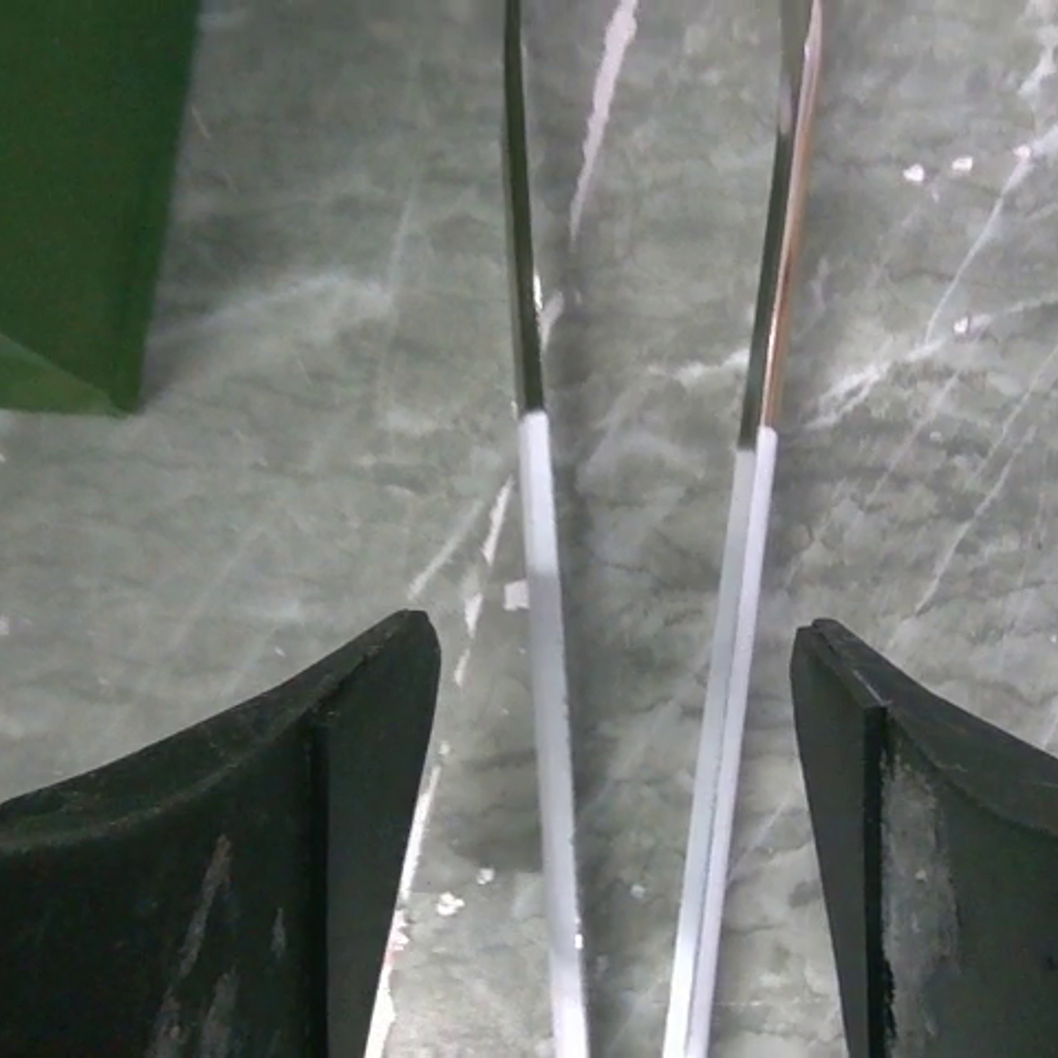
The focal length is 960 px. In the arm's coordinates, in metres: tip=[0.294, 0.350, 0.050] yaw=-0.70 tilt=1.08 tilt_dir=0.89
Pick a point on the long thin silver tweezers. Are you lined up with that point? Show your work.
Long thin silver tweezers: pixel (732, 629)
Spot straight below the gripper: (627, 661)
Gap right in the image ≈ 0.020 m
Gap up in the image ≈ 0.007 m
Image right, in the arm's axes = (cos(yaw), sin(yaw)) = (cos(-0.70), sin(-0.70)) = (0.765, -0.644)
Image up, in the arm's axes = (-sin(yaw), cos(yaw)) = (0.644, 0.765)
Move = gap right × image right + gap up × image up = 0.020 × (0.765, -0.644) + 0.007 × (0.644, 0.765) = (0.020, -0.008) m
New position = tip + move = (0.294, 0.350) + (0.020, -0.008) = (0.314, 0.342) m
Length of the move = √(0.020² + (-0.008)²) = 0.022 m
Lined up (within 0.02 m)? 0.022 ≥ 0.02, so no
